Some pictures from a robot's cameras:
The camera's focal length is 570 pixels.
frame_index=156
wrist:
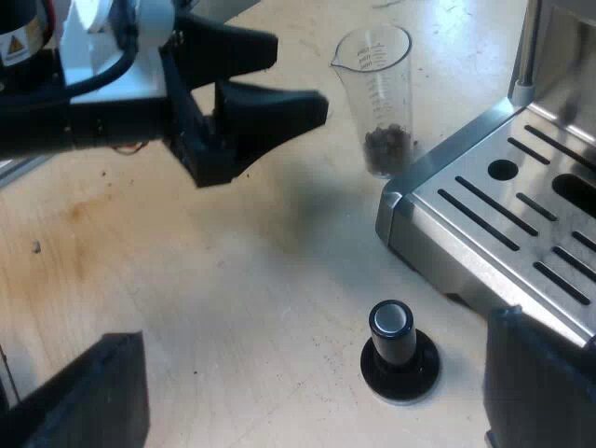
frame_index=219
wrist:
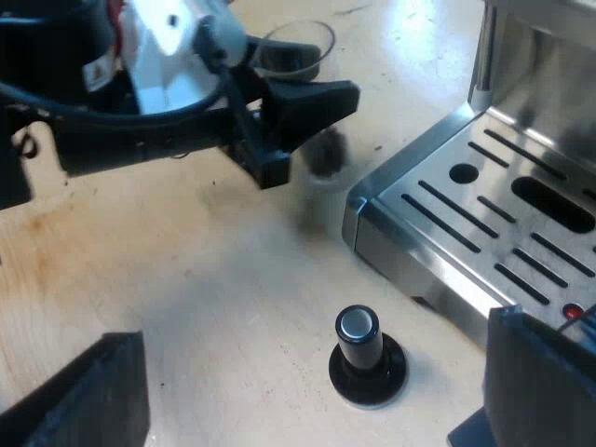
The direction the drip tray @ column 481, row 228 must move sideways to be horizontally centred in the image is left.
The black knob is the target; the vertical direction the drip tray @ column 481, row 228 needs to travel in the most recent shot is down.
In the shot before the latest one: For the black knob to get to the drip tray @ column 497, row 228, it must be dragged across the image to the right.
